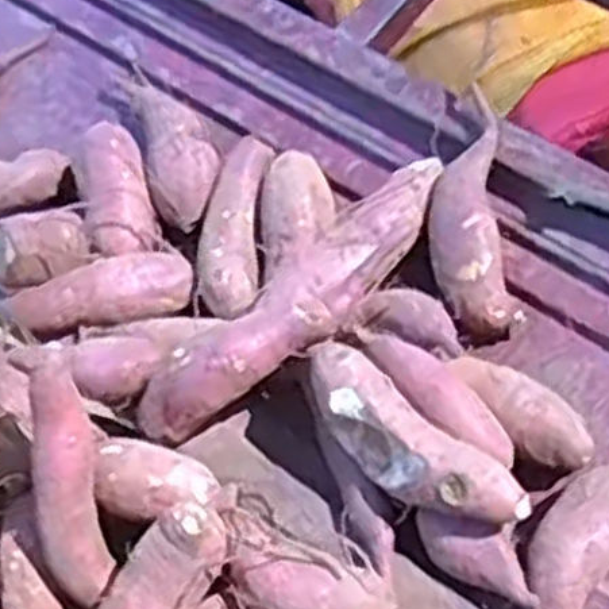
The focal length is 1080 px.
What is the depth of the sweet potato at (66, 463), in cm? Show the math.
Edge pixels: (46, 348), (84, 607)
Real span ≈ 14.6 cm
Span in the image = √((84 - 46)² + (607 - 348)²) = 262 px
Distance from the camera = focal length × real span / span in the image = 1080 × 14.6 / 262 = 60.2 cm
